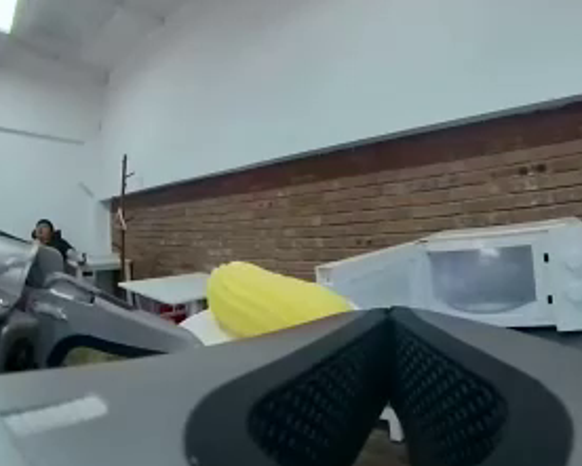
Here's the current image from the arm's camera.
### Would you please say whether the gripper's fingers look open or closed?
Closed or nearly closed, with the tips together.

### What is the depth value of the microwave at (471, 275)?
approx. 75.4 centimetres

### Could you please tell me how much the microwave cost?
I'm sorry, but I can't tell the microwave's price from a photo.

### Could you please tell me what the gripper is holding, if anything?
The gripper doesn't appear to be holding anything.

